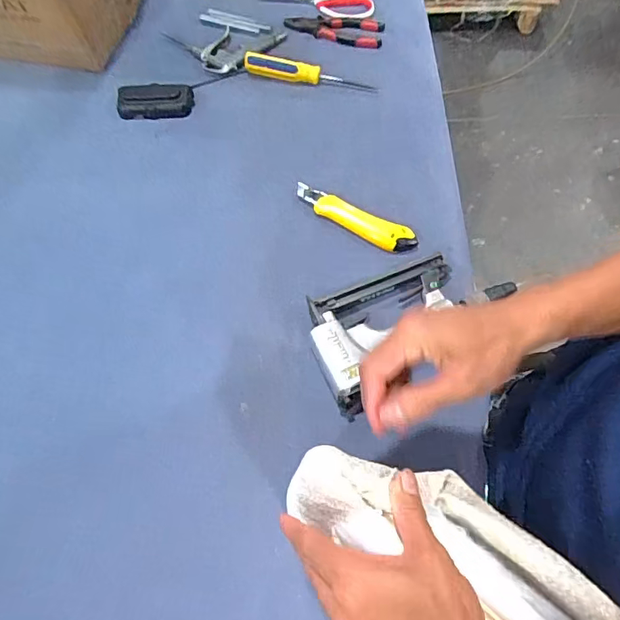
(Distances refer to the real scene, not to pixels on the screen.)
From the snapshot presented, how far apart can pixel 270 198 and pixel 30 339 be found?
340 mm

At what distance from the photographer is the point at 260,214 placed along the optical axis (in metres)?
0.637

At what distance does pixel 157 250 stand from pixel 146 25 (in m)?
0.422

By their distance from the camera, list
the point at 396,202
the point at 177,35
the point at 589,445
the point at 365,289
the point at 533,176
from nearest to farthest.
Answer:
the point at 589,445 < the point at 365,289 < the point at 396,202 < the point at 177,35 < the point at 533,176

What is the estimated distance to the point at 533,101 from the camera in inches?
64.32

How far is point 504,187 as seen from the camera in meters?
1.555

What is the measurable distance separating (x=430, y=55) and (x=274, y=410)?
623 mm

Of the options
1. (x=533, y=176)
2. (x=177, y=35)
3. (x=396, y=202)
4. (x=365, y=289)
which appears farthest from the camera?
(x=533, y=176)

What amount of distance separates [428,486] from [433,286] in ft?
0.954

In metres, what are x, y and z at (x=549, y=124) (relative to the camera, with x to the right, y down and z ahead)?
(0.798, -0.618, 1.606)

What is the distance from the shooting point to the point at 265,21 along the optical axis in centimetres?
77.9

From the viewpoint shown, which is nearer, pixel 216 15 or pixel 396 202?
pixel 396 202

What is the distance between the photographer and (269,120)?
702 mm

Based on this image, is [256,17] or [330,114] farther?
[256,17]

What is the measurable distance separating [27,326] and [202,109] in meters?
0.389

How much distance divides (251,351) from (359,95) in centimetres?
42.1

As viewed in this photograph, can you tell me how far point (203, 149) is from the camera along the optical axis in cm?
67.6

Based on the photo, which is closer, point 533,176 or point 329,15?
point 329,15

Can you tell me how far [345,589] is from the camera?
0.280 meters

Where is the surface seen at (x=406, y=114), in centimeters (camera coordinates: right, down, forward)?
(14.3, -29.2, 71.8)

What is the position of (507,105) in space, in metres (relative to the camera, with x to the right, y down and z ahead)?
(0.671, -0.696, 1.642)

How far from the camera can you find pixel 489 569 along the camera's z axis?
315mm

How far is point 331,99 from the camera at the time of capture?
0.713 metres
